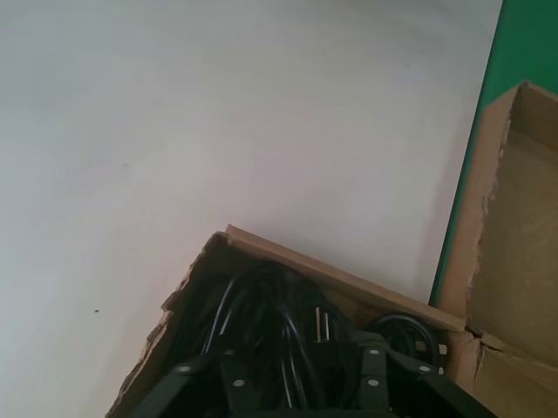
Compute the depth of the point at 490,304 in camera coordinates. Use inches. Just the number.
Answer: 11.9
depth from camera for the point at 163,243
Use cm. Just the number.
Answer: 25.5
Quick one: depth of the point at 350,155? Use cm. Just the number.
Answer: 31.1
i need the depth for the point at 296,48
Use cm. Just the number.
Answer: 32.8
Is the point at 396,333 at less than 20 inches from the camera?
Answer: yep
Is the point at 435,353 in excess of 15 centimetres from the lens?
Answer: yep
